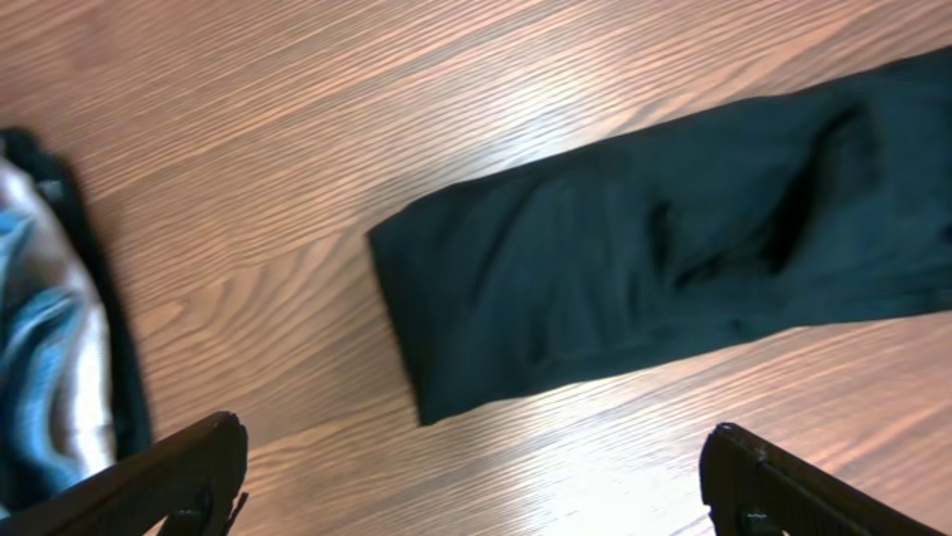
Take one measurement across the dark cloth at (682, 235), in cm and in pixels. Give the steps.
Physical size ≈ 16.5 cm
Endpoints: (655, 126), (712, 350)
Size in pixels = sqrt((712 - 655)^2 + (350 - 126)^2) = 231 px
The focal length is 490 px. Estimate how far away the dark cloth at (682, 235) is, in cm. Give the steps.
Distance = focal length * physical size / size in pixels = 490 * 16.5 / 231 = 35.0 cm
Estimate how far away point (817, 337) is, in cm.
34.8
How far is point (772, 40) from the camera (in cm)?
33.4
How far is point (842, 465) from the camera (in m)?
0.35
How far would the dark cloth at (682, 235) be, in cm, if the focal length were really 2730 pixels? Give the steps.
Distance = focal length * physical size / size in pixels = 2730 * 16.5 / 231 = 195.0 cm
